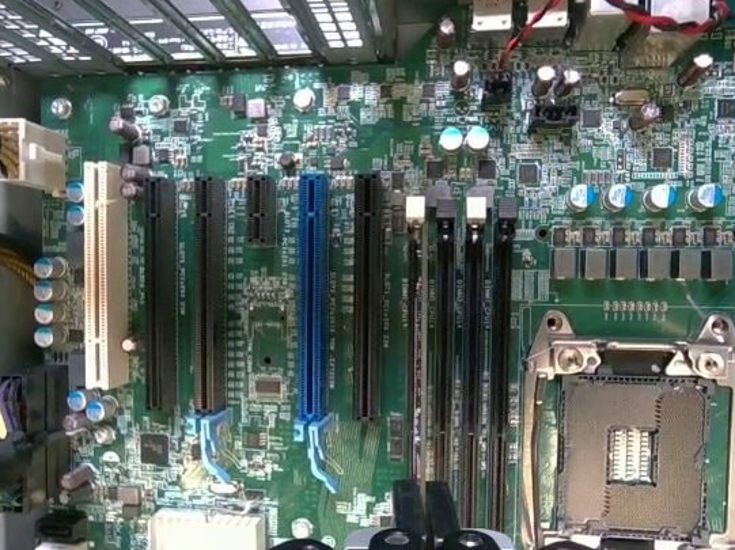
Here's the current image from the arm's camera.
The camera sees point x=515, y=330 at a depth of 7.7 inches.
The camera sees point x=487, y=178 at a depth of 7.7 inches.
Point x=515, y=330 lies at a distance from point x=431, y=355 of about 1.3 inches.
The distance between the camera and point x=431, y=355 comes out to 7.7 inches.
The photo places point x=271, y=125 at a depth of 8.2 inches.
Point x=439, y=190 and point x=271, y=125 sit about 2.8 inches from each other.
Point x=487, y=178 and point x=154, y=432 are 6.5 inches apart.
The depth at point x=439, y=190 is 7.7 inches.
